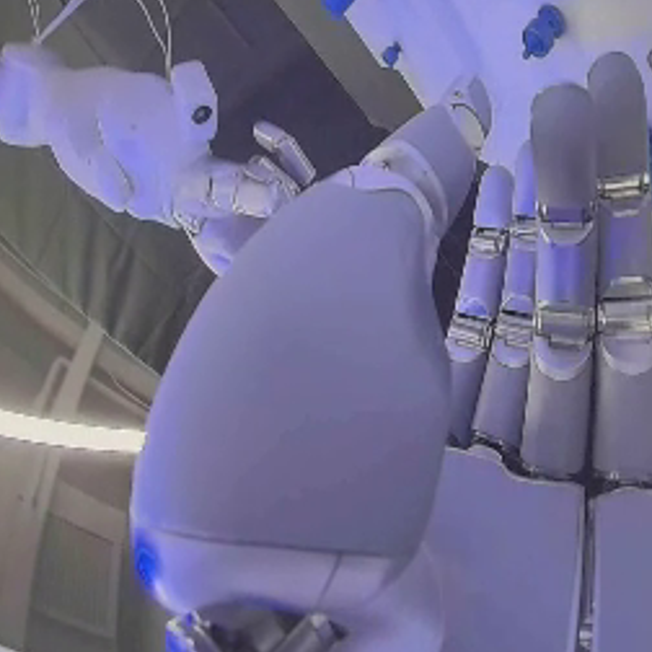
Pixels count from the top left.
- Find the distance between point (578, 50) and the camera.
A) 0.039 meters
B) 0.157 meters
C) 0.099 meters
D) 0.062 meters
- C)
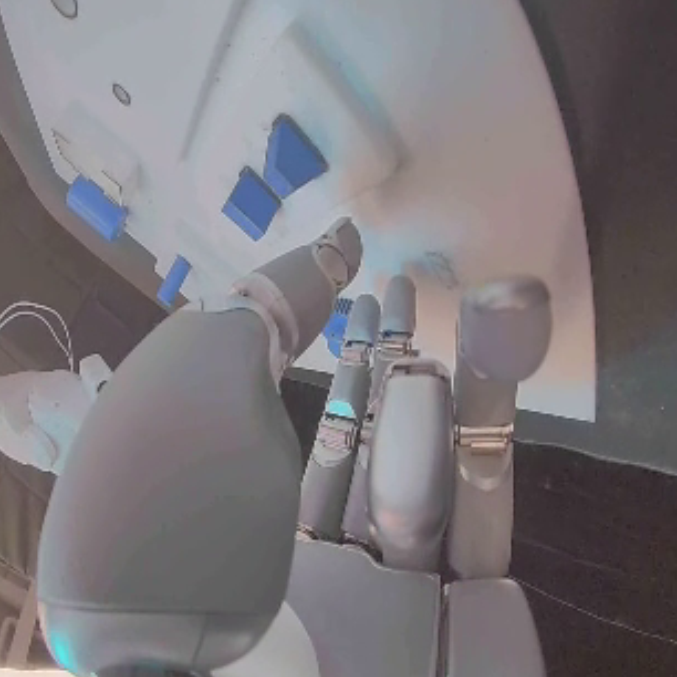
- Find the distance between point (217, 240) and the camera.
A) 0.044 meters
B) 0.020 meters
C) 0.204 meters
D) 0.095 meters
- C)
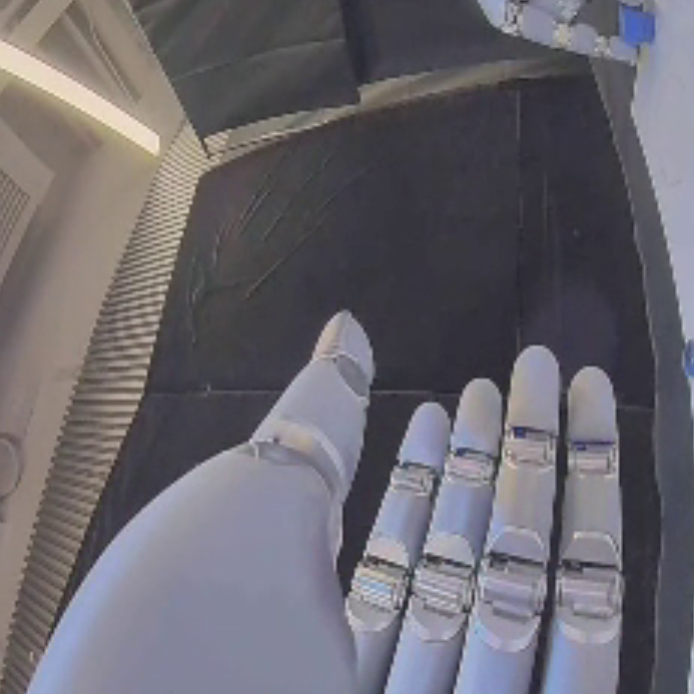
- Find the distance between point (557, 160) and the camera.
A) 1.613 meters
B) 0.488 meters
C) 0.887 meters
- C)
